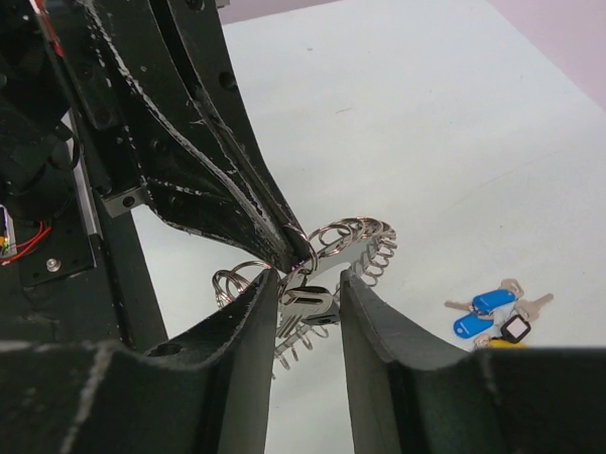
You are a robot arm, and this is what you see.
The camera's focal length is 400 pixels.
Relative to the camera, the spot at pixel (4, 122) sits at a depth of 25.2 centimetres.
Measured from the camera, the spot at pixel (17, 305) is 40.2 centimetres away.
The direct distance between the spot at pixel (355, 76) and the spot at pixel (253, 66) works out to 15.6 centimetres.
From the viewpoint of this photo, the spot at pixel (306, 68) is 60.5 centimetres away.
